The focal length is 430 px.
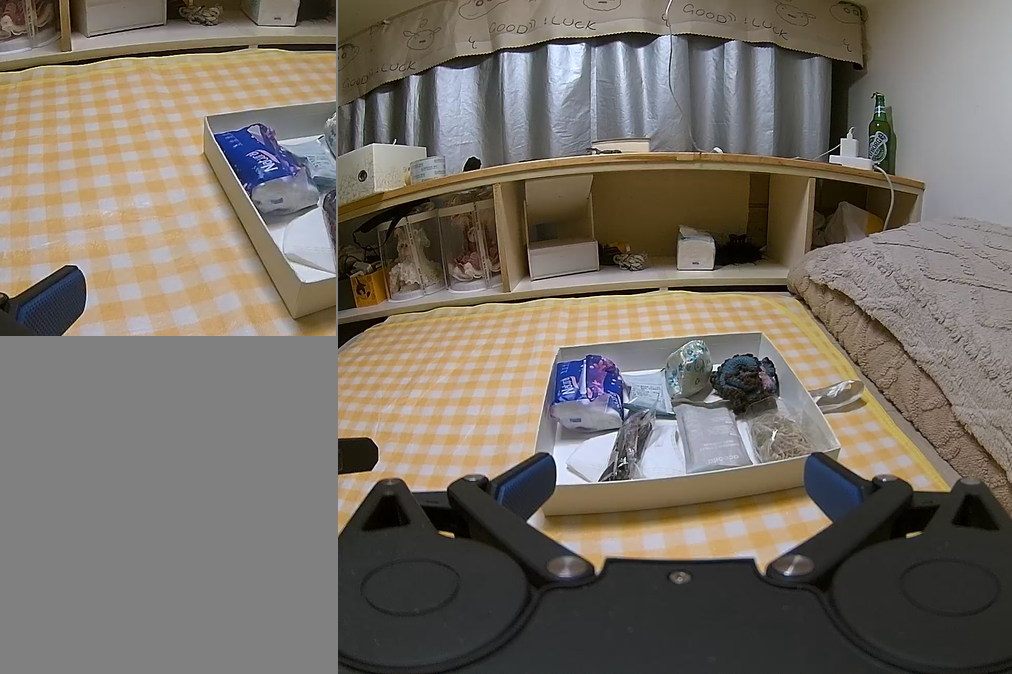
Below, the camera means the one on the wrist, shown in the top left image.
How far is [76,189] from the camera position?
1.584 ft

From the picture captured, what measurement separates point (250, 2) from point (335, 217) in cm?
65.3

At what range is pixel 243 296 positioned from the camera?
0.367 metres

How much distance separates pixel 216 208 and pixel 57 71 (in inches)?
15.91

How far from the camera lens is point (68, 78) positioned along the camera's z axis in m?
0.696

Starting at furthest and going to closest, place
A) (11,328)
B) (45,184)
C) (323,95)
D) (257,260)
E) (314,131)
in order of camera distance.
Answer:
(323,95), (314,131), (45,184), (257,260), (11,328)

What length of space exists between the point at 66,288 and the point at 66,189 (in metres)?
0.361

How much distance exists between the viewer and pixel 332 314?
0.339 meters

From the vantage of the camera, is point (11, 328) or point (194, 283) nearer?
point (11, 328)

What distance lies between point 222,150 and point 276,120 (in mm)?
116

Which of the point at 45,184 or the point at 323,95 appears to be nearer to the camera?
the point at 45,184

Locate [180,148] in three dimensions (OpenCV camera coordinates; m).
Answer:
(0.015, -0.025, 0.552)

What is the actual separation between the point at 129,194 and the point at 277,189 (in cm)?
16.4

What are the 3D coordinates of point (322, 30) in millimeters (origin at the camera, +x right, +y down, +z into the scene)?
(334, -307, 875)

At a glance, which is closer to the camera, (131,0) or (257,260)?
(257,260)

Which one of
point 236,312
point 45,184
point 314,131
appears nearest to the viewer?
point 236,312

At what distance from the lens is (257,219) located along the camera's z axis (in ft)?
1.256

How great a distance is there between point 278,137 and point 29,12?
1.672 feet

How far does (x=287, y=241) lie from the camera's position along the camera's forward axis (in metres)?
0.405

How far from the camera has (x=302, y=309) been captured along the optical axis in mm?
335

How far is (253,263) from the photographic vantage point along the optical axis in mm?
398

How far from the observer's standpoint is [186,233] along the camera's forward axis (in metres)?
0.435

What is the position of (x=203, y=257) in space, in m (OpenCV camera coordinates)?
(0.033, 0.086, 0.409)
